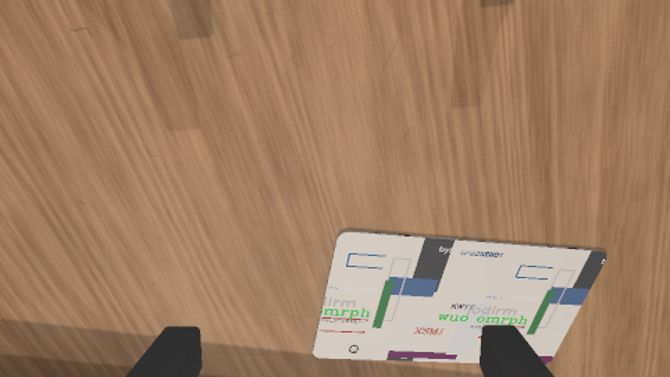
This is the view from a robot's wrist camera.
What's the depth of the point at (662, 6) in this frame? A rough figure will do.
14 cm
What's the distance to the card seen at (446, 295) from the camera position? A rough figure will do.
19 cm
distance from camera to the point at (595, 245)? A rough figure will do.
18 cm
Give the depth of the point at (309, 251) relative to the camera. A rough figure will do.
17 cm
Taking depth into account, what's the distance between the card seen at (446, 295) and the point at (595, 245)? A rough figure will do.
5 cm
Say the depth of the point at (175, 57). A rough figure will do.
14 cm
